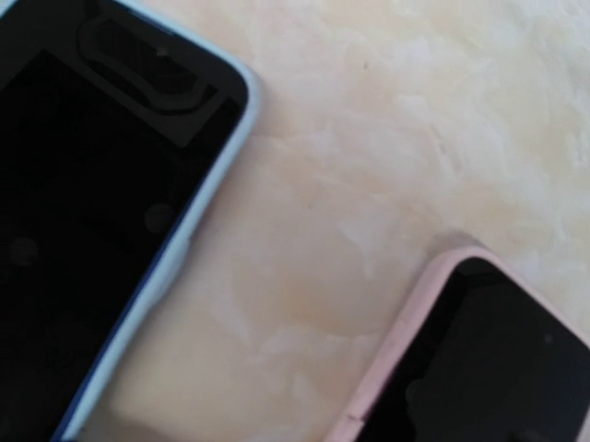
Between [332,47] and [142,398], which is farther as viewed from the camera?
[332,47]

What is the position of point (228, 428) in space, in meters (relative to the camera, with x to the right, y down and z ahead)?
(-0.016, 0.053, 0.113)

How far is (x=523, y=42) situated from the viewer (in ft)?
0.573

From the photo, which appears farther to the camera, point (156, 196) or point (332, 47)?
point (332, 47)

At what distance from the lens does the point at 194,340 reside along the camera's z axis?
115 millimetres

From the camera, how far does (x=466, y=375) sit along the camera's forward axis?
12.1 centimetres

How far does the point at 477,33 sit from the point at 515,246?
0.083 metres

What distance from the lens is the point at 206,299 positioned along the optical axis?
118mm

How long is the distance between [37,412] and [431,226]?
0.391 feet

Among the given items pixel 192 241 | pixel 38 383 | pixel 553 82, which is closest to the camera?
pixel 38 383

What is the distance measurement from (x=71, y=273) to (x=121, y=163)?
2.8 cm

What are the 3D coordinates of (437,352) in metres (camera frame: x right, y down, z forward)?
(0.039, 0.035, 0.121)

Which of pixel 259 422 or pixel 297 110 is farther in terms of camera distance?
pixel 297 110

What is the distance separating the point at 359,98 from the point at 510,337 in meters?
0.086

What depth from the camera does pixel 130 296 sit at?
0.104 m

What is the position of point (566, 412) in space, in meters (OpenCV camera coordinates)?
(0.086, 0.060, 0.128)

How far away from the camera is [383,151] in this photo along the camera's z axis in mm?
143

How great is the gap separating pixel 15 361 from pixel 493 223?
5.69 inches

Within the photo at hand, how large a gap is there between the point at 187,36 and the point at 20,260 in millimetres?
71

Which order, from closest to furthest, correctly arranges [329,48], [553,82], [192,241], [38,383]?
[38,383] → [192,241] → [329,48] → [553,82]

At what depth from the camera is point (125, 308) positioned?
10.4 centimetres

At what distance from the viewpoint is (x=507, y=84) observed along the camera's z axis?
6.54 inches

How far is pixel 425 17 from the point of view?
0.528ft
